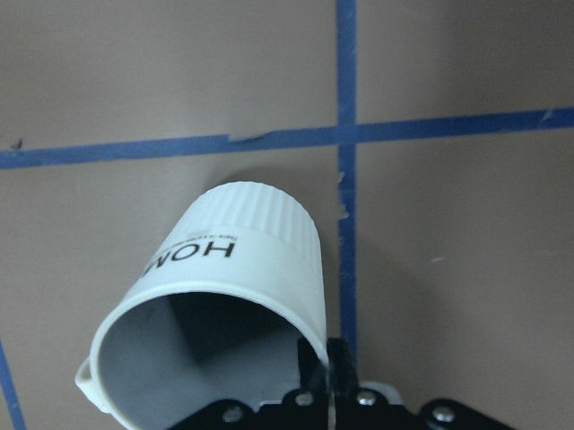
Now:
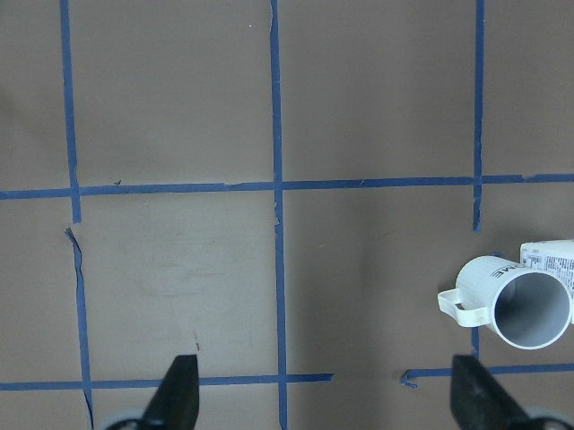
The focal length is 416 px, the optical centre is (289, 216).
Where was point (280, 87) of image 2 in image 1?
out of view
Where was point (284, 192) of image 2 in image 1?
[361, 147]
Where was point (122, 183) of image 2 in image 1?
[26, 145]
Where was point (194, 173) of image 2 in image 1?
[162, 116]
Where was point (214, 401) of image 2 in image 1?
out of view
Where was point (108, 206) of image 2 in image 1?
[10, 192]
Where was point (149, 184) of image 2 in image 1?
[76, 146]
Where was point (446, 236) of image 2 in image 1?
out of view
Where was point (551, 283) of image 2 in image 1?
out of view
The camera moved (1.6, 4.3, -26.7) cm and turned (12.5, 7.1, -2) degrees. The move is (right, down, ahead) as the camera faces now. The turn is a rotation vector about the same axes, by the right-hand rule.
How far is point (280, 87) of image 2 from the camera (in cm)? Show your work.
In image 1: out of view, so can't triangulate
Depth ≈ 48.6 cm
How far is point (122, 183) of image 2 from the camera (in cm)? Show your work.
In image 1: (26, 145)
Lens distortion: small
With the camera's turn undone = (26, 145) rotated by (-12.5, -7.1, 2) degrees = (-46, 224)
Parallax in x = -46 - 122 = -168 px
Pixels from centre = -46 - 289 = -335 px
Depth = (focal length · move right - pixels from centre · move ahead) / parallax = (416 · 1.6 - (-335) · (-26.7)) / (-168) = (665.6 - 8944.5) / (-168) = -8278.9 / (-168) = 49.3 cm
